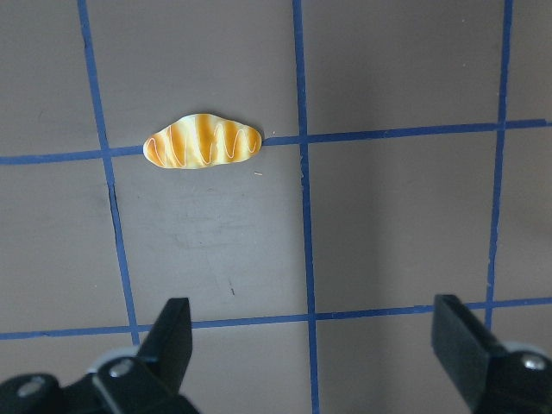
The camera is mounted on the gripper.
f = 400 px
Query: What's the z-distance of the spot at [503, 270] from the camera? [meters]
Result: 0.535 m.
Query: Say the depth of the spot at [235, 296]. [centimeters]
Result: 53.8 cm.
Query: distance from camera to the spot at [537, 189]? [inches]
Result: 20.0 in.
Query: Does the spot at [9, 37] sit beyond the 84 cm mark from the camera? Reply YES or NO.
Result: NO.
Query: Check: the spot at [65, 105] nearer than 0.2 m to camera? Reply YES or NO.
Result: NO.
